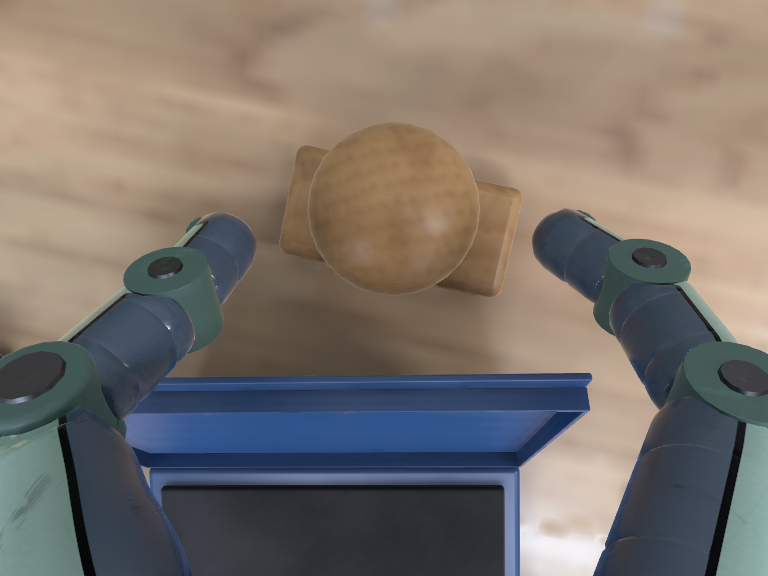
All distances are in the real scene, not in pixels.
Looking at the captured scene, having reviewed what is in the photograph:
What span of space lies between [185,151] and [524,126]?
0.100 m

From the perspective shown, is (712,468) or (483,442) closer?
(712,468)

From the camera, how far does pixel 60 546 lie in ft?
0.143

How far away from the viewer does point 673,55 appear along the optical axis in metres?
0.156

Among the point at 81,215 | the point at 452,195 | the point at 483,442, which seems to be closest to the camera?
the point at 452,195

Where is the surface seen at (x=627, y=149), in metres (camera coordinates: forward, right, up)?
(0.158, 0.070, 0.040)

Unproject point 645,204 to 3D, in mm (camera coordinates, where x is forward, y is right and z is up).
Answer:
(159, 76, 24)

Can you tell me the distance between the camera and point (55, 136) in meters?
0.166

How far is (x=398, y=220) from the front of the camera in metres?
0.087

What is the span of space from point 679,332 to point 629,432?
0.115 meters

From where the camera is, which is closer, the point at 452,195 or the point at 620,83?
the point at 452,195

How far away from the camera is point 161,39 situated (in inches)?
6.39

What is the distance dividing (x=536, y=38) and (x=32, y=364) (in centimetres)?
14.9

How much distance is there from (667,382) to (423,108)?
11.8 centimetres

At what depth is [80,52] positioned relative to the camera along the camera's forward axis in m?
0.164

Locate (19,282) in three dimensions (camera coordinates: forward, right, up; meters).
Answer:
(0.170, -0.113, 0.002)

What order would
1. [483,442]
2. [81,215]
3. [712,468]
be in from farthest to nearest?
[81,215] > [483,442] > [712,468]

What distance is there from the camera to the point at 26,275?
0.558ft

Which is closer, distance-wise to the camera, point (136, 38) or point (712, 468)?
point (712, 468)

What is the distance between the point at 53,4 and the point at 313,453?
0.502 feet

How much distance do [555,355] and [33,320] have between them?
160 millimetres

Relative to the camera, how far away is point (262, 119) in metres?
0.163

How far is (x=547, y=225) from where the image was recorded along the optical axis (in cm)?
8.6
